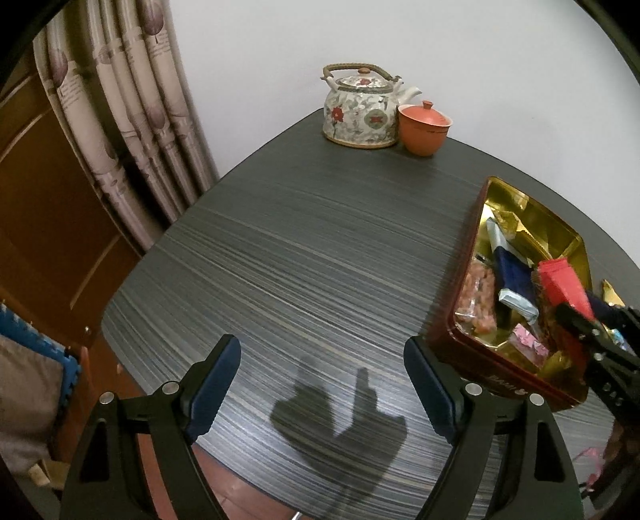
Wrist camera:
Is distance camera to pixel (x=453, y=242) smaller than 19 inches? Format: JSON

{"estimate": true}

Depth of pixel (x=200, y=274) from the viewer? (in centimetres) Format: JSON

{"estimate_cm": 24.1}

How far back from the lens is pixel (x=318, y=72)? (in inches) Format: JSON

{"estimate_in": 16.8}

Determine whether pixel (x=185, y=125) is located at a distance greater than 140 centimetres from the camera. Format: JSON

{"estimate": false}

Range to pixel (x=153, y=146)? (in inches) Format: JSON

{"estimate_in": 24.2}

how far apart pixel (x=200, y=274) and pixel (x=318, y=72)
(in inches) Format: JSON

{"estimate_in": 19.8}

